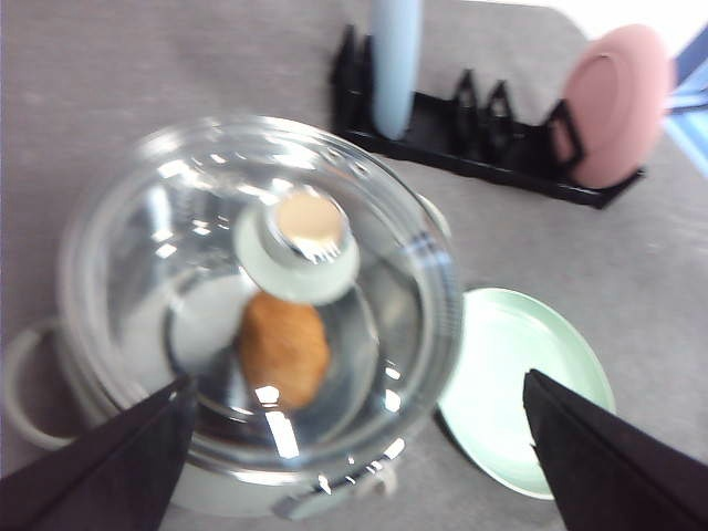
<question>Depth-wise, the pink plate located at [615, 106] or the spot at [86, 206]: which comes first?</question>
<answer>The spot at [86, 206].</answer>
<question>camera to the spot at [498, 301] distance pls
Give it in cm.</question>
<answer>54.6 centimeters.</answer>
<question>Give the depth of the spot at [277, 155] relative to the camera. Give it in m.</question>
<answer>0.363 meters.</answer>
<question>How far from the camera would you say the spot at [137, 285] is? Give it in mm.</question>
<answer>353 millimeters.</answer>
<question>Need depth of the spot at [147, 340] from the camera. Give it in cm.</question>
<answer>36.5 centimeters.</answer>
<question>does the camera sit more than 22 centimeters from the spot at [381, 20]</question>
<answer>Yes.</answer>
